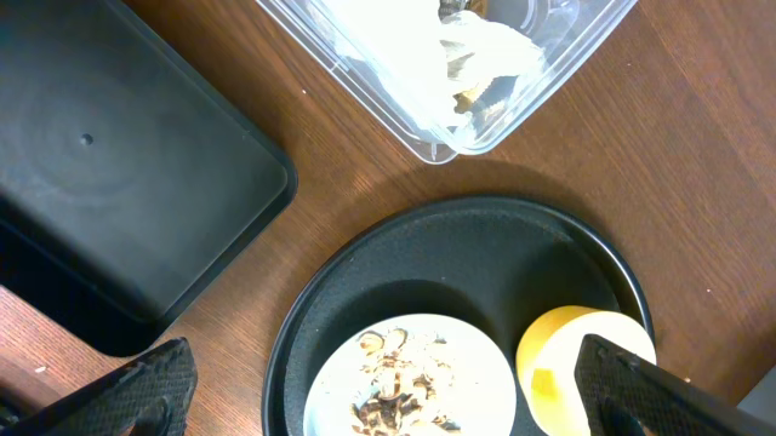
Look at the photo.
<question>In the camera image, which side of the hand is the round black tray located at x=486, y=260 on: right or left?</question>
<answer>right</answer>
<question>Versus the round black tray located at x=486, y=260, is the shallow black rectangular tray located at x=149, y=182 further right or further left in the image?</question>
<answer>left</answer>
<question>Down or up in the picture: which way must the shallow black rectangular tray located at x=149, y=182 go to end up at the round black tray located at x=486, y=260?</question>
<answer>down</answer>
